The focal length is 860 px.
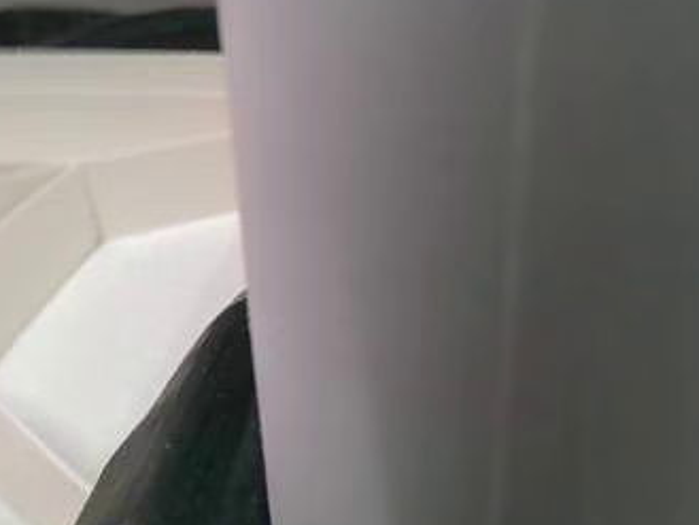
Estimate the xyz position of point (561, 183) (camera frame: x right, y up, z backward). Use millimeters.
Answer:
(12, 5, -49)

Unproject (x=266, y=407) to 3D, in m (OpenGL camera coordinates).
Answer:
(-0.006, -0.010, -0.061)

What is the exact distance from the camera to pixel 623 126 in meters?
0.05

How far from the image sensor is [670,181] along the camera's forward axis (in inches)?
1.89

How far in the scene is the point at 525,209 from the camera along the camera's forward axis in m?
0.05

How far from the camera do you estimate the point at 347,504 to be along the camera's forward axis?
0.06 metres

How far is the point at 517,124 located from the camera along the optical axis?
0.05 meters

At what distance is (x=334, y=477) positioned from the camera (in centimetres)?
5.7

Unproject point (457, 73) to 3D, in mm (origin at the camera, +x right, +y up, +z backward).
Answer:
(6, 11, -47)

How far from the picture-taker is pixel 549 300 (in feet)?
0.17

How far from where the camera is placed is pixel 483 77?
47 mm

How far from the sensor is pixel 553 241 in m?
0.05
